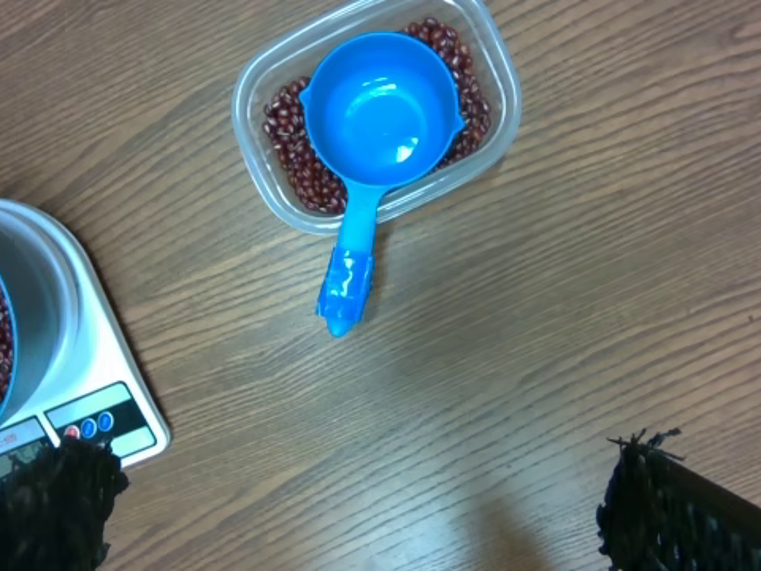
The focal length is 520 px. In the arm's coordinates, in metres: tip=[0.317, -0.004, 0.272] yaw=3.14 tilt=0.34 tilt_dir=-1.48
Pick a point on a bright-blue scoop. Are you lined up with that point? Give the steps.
Bright-blue scoop: at (381, 114)
Where the gripper would land: (379, 296)
Error right in the picture ≈ 0.001 m
Error up in the picture ≈ 0.120 m
Picture right, in the arm's axes = (cos(yaw), sin(yaw)) = (cos(3.14), sin(3.14)) = (-1.000, 0.002)
Picture up, in the arm's axes = (-sin(yaw), cos(yaw)) = (-0.002, -1.000)
Move = error right × picture right + error up × picture up = 0.001 × (-1.000, 0.002) + 0.120 × (-0.002, -1.000) = (-0.001, -0.120) m
Goal = tip + move = (0.317, -0.004) + (-0.001, -0.120) = (0.316, -0.124) m
Distance to move = √((-0.001)² + (-0.120)²) = 0.120 m
Lined up (within 0.02 m)? 0.120 ≥ 0.02, so no
